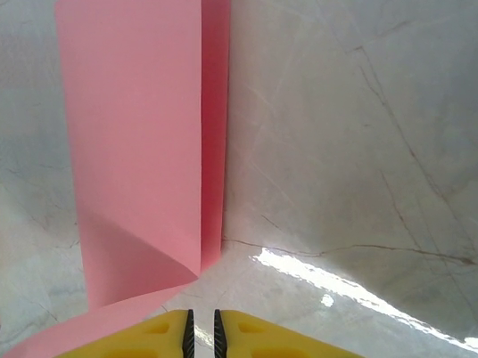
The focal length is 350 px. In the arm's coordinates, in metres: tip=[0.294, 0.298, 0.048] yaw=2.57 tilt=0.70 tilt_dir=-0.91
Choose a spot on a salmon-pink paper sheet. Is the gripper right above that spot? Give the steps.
Salmon-pink paper sheet: at (144, 43)
Going straight down, the gripper lands at: (269, 276)
Error right in the image ≈ -0.051 m
Error up in the image ≈ 0.080 m
Image right, in the arm's axes = (cos(yaw), sin(yaw)) = (cos(2.57), sin(2.57)) = (-0.841, 0.541)
Image up, in the arm's axes = (-sin(yaw), cos(yaw)) = (-0.541, -0.841)
Move = error right × image right + error up × image up = -0.051 × (-0.841, 0.541) + 0.080 × (-0.541, -0.841) = (0.000, -0.095) m
Goal = tip + move = (0.294, 0.298) + (0.000, -0.095) = (0.294, 0.203) m
Length of the move = √(0.000² + (-0.095)²) = 0.095 m
Lined up (within 0.02 m)? 0.095 ≥ 0.02, so no
